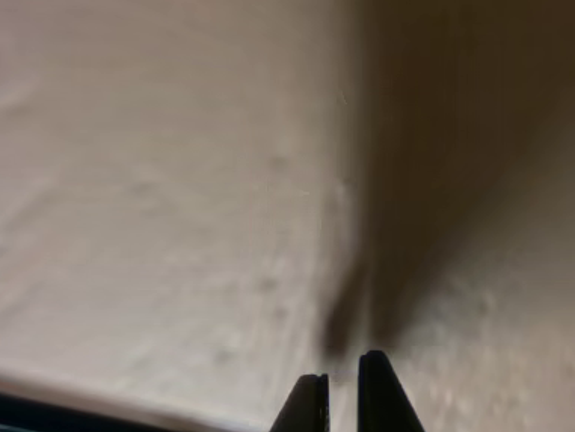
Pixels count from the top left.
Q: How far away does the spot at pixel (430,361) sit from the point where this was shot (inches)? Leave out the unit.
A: 4.6
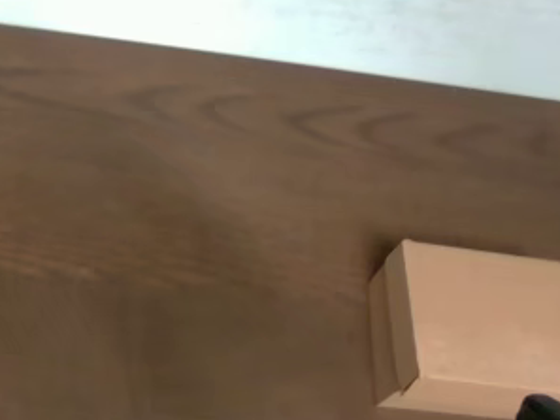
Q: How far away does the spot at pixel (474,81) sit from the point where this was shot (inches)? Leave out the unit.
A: 35.0
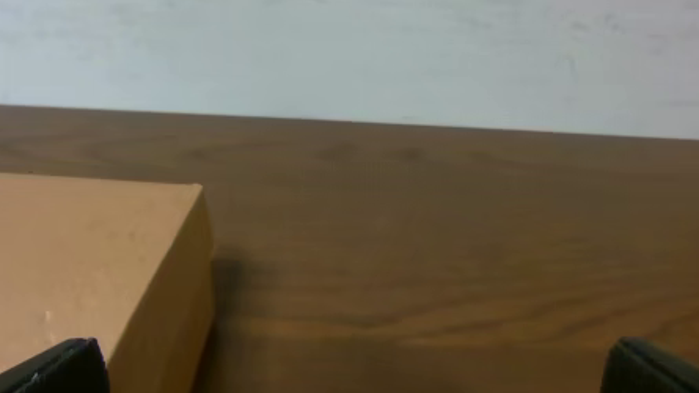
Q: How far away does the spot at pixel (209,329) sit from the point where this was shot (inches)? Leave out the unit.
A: 12.7
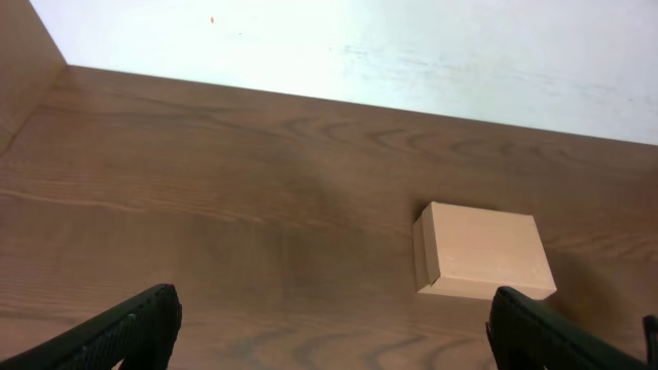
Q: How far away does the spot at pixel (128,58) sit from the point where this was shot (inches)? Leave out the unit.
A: 30.0
